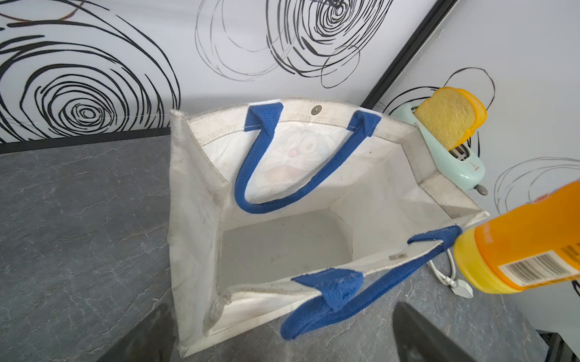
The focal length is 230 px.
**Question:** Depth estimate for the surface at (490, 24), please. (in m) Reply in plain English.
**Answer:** The surface at (490, 24) is at a depth of 0.553 m.

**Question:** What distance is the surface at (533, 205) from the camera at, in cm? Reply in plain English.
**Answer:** The z-distance from the camera to the surface at (533, 205) is 15.4 cm.

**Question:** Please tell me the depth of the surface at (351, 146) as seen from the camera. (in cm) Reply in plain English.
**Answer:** The surface at (351, 146) appears at a camera distance of 31.5 cm.

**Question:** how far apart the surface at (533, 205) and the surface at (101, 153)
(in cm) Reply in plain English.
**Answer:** The direct distance between the surface at (533, 205) and the surface at (101, 153) works out to 51.8 cm.

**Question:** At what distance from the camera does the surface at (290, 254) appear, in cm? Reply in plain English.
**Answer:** The surface at (290, 254) lies at roughly 40.6 cm from the camera.

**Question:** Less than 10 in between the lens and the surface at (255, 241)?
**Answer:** no

